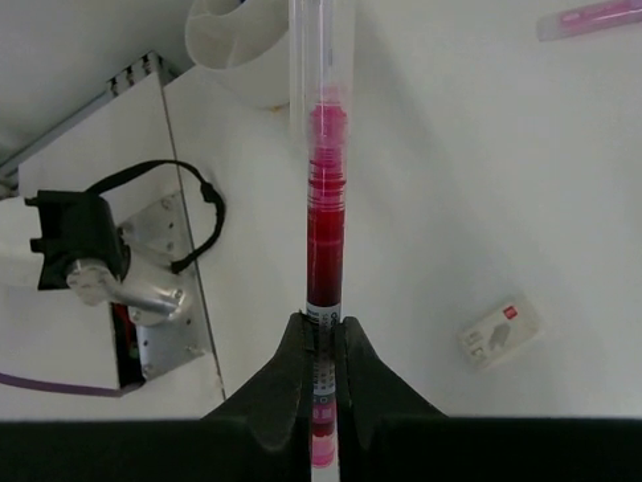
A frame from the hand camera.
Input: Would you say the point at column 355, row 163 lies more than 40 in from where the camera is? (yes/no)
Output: no
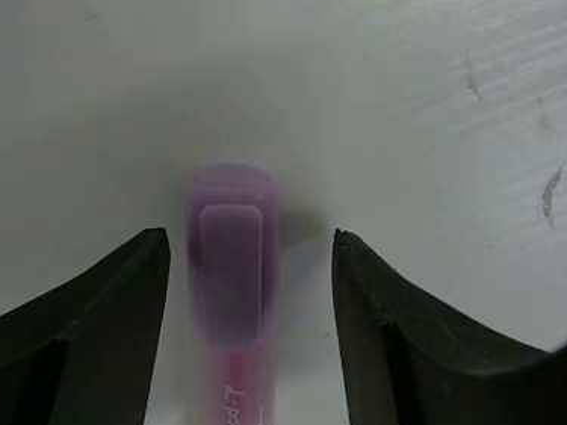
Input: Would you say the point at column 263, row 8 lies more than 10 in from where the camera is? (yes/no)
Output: no
